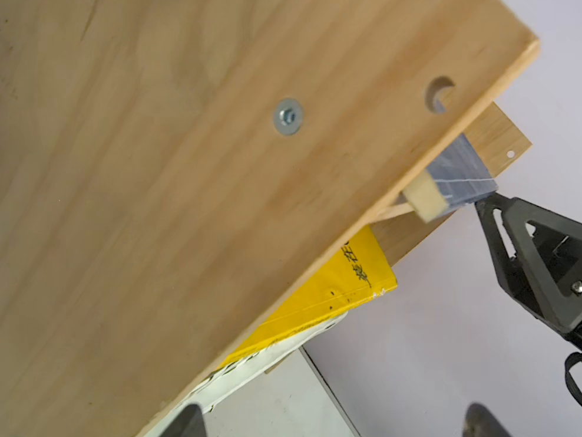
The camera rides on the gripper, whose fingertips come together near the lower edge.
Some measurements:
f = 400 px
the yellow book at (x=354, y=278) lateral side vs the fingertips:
right
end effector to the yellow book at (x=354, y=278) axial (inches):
6.7
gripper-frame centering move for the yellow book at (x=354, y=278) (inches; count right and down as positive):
(0.6, 3.4)
